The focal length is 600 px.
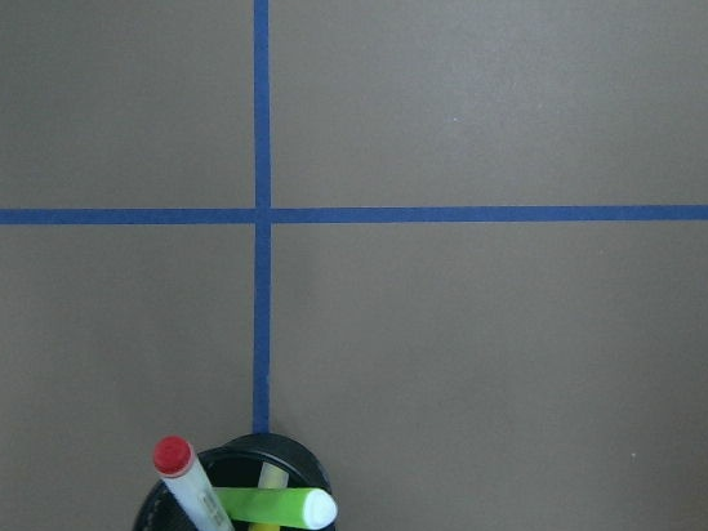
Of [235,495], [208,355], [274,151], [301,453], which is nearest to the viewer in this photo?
[235,495]

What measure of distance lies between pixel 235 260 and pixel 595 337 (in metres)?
0.230

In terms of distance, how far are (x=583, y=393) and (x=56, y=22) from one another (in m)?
0.419

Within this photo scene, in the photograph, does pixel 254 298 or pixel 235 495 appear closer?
pixel 235 495

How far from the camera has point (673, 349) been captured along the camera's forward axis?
0.370 m

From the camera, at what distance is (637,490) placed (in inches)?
13.95

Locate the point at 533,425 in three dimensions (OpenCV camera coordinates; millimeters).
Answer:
(109, 98, 360)

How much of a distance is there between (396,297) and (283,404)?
0.096 metres

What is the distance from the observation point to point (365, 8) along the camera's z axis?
16.00 inches

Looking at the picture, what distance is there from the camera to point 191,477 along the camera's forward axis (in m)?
0.234

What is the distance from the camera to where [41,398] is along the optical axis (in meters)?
0.357

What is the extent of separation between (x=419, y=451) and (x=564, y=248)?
0.158 m

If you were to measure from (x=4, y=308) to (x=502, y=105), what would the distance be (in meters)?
0.341

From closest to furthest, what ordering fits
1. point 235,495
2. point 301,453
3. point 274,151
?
point 235,495 → point 301,453 → point 274,151

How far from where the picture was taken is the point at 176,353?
36.3 centimetres

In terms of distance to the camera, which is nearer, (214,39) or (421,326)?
(421,326)

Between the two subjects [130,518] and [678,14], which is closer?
[130,518]

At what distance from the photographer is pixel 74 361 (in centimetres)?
36.1

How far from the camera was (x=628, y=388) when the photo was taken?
365mm

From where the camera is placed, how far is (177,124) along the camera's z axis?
38.9 centimetres

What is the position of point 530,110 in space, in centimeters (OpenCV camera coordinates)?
(11.7, -10.3, 39.5)

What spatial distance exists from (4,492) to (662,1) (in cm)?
52.8

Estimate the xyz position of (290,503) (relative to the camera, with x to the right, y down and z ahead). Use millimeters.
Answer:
(-26, 99, 245)
